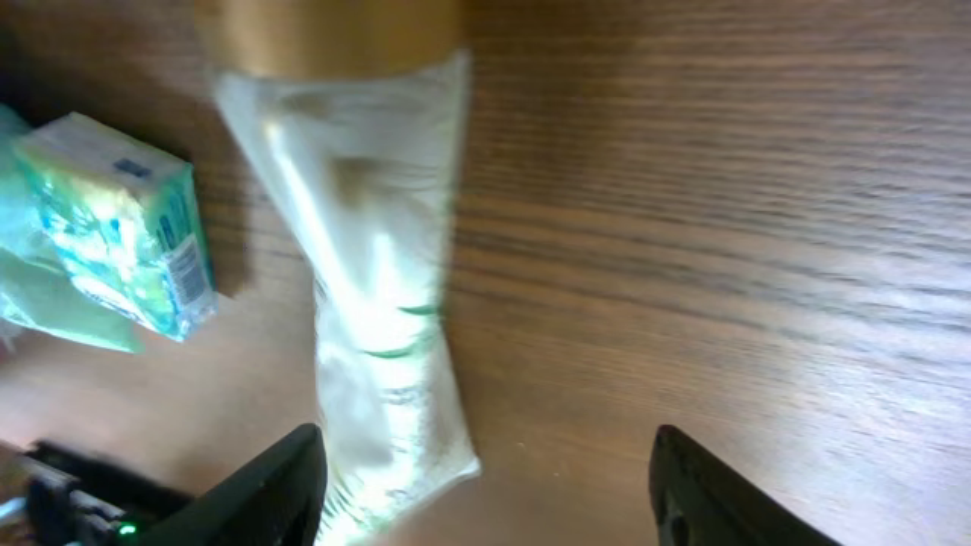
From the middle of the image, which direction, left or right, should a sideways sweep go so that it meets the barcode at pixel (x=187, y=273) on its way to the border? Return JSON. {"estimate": "left"}
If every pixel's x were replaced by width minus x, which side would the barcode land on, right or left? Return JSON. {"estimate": "right"}
